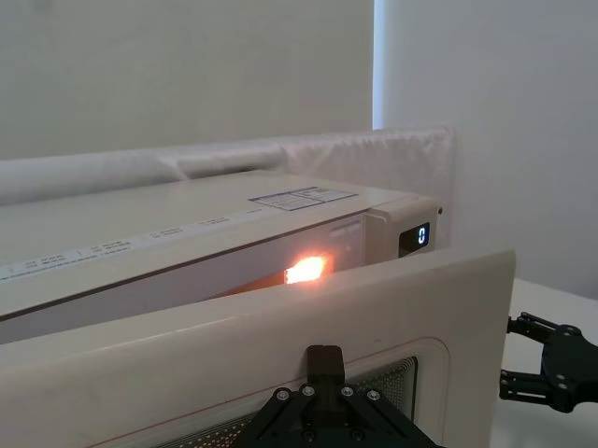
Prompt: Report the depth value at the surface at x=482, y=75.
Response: about 82.5 centimeters

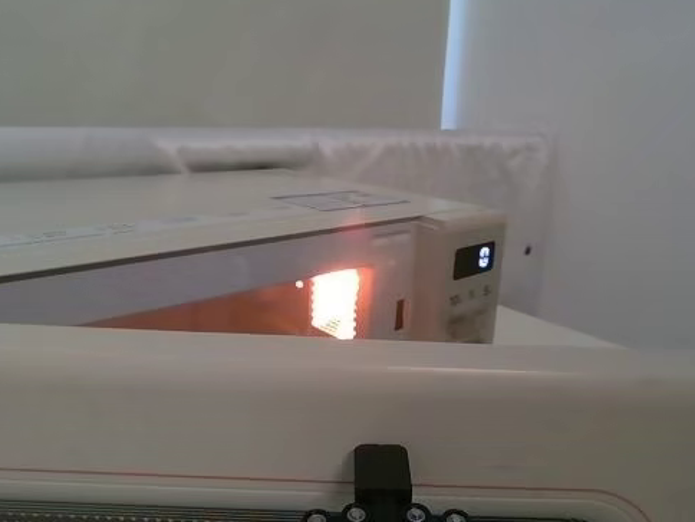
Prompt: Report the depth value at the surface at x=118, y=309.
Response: about 24.8 centimeters

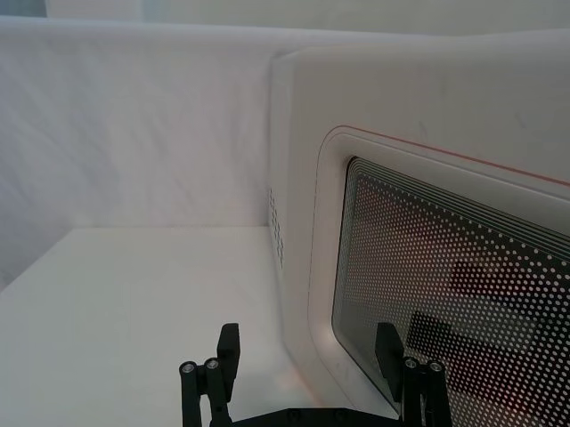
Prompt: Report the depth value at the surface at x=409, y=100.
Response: about 14.9 centimeters

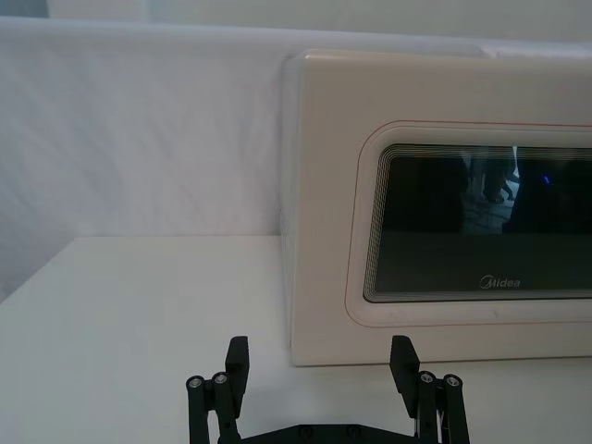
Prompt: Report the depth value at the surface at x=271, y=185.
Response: about 55.4 centimeters

